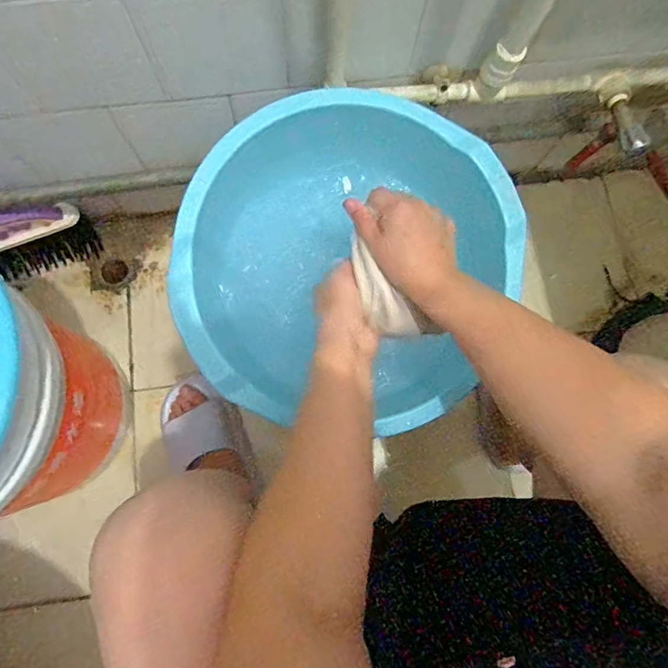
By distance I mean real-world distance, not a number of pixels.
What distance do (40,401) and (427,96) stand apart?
562mm

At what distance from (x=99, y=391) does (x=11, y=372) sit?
0.957 feet

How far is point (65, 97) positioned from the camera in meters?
0.555

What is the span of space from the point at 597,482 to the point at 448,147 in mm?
349

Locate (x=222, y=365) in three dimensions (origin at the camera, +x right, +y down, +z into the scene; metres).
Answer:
(-0.106, 0.029, 0.450)

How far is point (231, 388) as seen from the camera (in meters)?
0.449

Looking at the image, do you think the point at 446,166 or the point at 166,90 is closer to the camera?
the point at 446,166

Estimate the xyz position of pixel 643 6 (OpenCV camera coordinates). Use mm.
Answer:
(456, -484, 681)

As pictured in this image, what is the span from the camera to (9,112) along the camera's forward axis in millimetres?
558

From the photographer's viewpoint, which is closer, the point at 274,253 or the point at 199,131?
the point at 274,253

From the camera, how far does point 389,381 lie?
53.4cm

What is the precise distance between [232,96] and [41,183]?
32.5cm

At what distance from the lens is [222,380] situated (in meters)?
0.446

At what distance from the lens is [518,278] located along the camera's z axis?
0.493 m

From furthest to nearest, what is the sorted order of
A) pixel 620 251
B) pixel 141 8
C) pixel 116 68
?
pixel 620 251, pixel 116 68, pixel 141 8

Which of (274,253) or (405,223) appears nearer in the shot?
(405,223)

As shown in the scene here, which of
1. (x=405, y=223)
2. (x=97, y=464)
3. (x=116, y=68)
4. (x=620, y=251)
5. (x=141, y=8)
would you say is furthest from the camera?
(x=620, y=251)

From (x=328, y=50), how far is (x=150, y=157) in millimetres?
322

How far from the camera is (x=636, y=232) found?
836 millimetres

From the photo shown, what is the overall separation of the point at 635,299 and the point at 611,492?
2.264ft

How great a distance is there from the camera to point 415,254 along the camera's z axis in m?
0.409

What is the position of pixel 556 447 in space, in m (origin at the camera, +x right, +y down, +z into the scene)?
(0.147, 0.074, 0.322)

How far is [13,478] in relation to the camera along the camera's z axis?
0.462m
